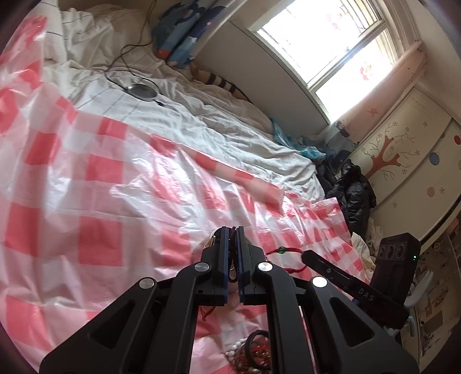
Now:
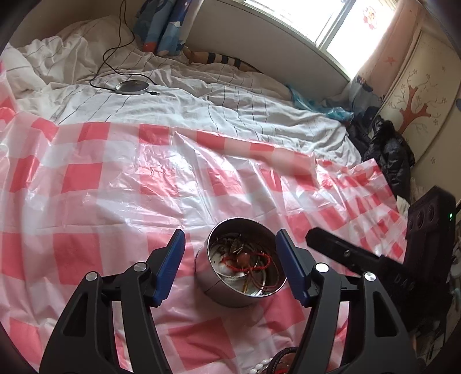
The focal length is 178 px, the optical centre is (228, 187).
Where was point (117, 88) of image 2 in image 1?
[129, 88]
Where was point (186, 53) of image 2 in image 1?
[191, 69]
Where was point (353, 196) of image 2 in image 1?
[312, 226]
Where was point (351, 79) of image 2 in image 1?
[331, 123]
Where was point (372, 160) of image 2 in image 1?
[334, 198]
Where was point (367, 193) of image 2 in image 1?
[324, 226]
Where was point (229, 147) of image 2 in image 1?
[219, 170]
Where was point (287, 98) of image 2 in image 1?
[268, 132]
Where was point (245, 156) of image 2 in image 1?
[230, 180]
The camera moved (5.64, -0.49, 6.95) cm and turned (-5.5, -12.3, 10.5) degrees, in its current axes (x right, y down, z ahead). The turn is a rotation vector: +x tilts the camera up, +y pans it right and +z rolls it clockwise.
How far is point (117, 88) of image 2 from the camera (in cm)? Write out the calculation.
Same point in image 1: (129, 88)
Lens distortion: too large to triangulate
Depth ≈ 36.6 cm
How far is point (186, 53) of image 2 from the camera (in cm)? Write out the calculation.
Same point in image 1: (191, 69)
Lens distortion: too large to triangulate
Depth ≈ 63.5 cm
